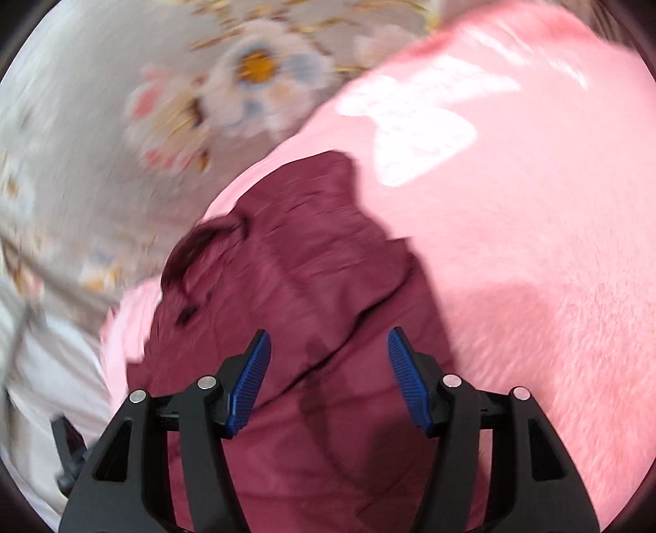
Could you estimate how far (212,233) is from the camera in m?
0.347

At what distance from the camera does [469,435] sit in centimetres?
4.8

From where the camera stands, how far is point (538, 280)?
0.100 meters

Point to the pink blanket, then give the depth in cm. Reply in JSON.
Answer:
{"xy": [512, 225], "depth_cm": 12.3}

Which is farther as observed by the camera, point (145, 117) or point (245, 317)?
point (145, 117)

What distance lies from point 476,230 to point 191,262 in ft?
1.392

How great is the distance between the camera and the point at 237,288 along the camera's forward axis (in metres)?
0.273

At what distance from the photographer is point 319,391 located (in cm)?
14.4

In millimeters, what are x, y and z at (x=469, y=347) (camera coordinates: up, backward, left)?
(-43, -111, -74)

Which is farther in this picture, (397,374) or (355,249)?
(355,249)

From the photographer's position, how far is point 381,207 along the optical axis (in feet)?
0.672

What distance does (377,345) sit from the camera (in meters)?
0.135

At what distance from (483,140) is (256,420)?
28.8cm

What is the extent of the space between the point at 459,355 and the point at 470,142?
0.559ft

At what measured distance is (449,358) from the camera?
109 millimetres

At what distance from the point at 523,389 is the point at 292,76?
0.470 m

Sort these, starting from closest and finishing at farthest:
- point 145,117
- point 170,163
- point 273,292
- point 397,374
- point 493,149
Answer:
1. point 397,374
2. point 493,149
3. point 273,292
4. point 145,117
5. point 170,163

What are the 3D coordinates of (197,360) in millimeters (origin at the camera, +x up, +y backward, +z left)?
(-119, -271, 164)
